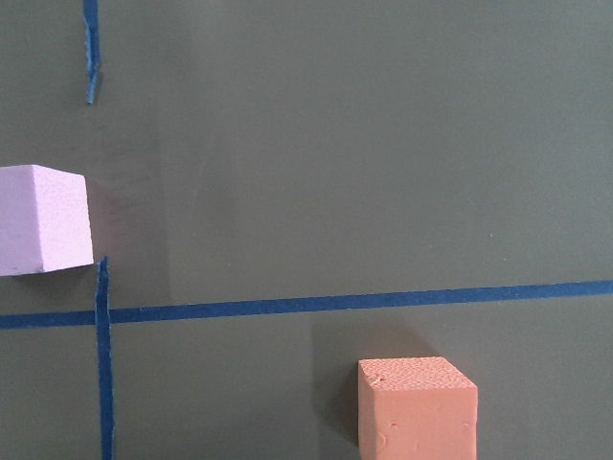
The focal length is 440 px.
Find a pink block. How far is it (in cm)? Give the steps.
Location: (45, 234)
Edges: (46, 168), (46, 271)
Span in the image = 271 - 168 = 103 px
Actual span ≈ 6.2 cm
Depth = focal length · actual span / span in the image = 440 · 6.2 / 103 = 26.5 cm
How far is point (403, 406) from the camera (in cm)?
24.6
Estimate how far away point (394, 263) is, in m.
0.306
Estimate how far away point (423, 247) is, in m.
0.307
